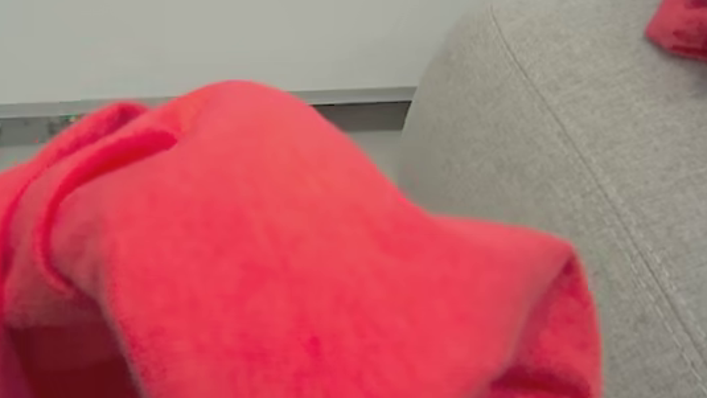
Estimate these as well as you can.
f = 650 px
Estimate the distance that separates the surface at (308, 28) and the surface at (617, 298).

0.523 meters

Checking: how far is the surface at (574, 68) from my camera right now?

0.354 meters

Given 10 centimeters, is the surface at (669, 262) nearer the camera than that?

No

